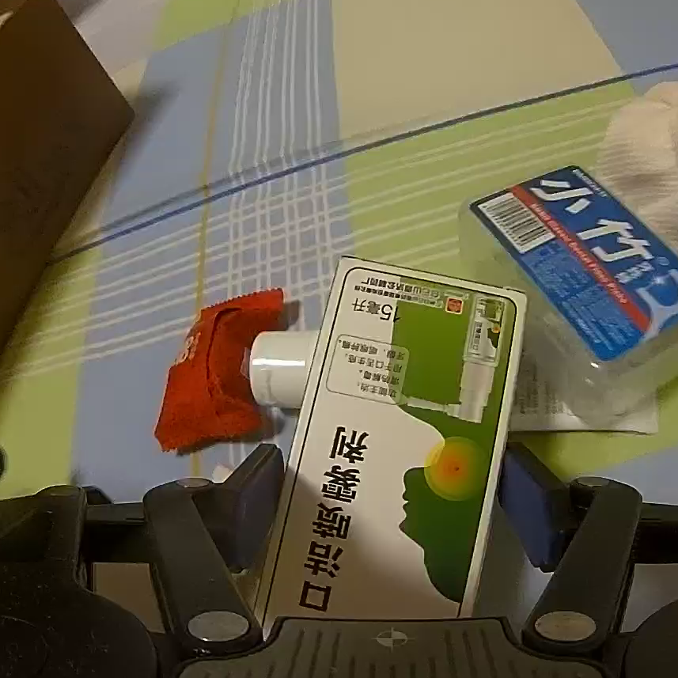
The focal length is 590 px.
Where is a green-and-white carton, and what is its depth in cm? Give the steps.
Pixel: (381, 528)
Opposite edges: (294, 438), (496, 479)
Size in the image = √((496 - 294)² + (479 - 438)²) = 206 px
Real size ≈ 4.9 cm
Distance from the camera = focal length · real size / size in the image = 590 · 4.9 / 206 = 14.0 cm
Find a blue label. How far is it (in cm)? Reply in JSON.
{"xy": [592, 257], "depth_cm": 17.6}
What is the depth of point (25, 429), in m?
0.256
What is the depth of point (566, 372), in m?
0.170
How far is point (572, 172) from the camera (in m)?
0.205
